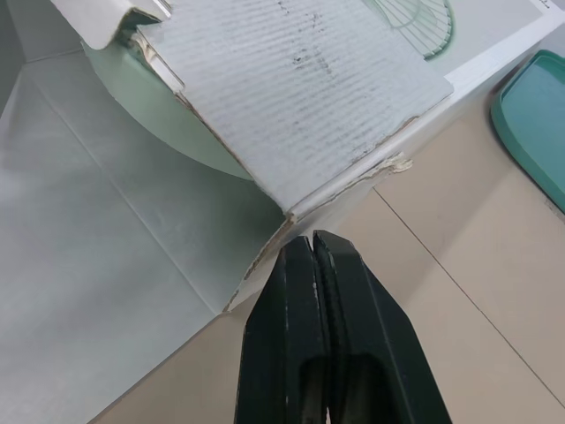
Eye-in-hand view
Q1. Say whether point [370, 68] sits closer to the lens than point [124, 296] does. Answer in JSON.
A1. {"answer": true}

Q2. Who's farther from the camera here, point [401, 321] or point [493, 344]? Answer in JSON.
A2. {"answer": "point [493, 344]"}

Q3. Out of point [448, 57] and point [326, 176], which is closer in? Answer in JSON.
A3. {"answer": "point [326, 176]"}

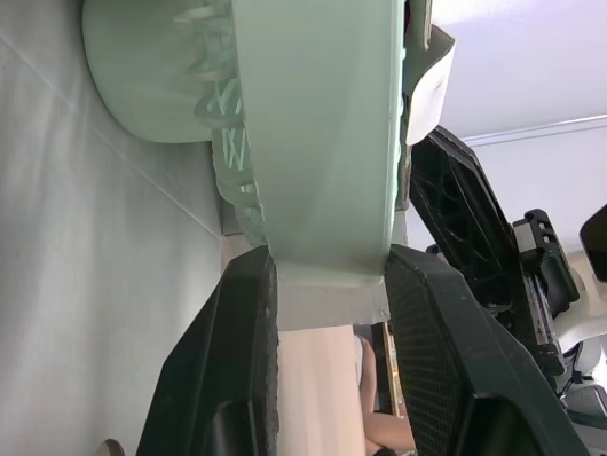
Q4. Say whether point [104, 278] sits closer to the lens than point [343, 202] does. Answer in JSON.
A4. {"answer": false}

Q5. Who's farther from the camera here, point [191, 392] or point [440, 235]? Answer in JSON.
A5. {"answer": "point [440, 235]"}

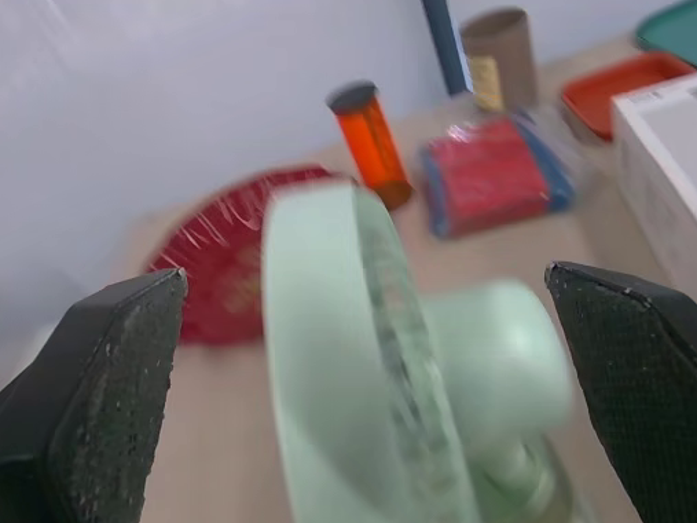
Q6. Say whether point [525, 472] sits closer to the lens than point [485, 229] does. Answer in JSON.
A6. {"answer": true}

Q7. Who's farther from the camera here, point [48, 36] or point [138, 317]? Answer in JSON.
A7. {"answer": "point [48, 36]"}

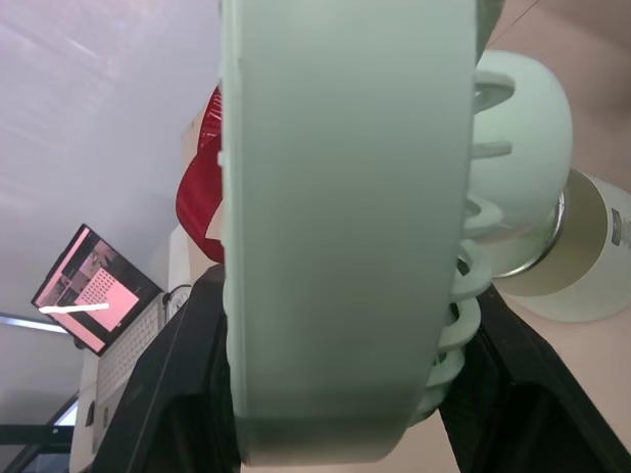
Q8. Say whether point [476, 436] sits closer to the lens than point [92, 14] does. Answer in JSON.
A8. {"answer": true}

Q9. Who's farther from the camera here, point [155, 13] or point [254, 444]? Answer in JSON.
A9. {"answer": "point [155, 13]"}

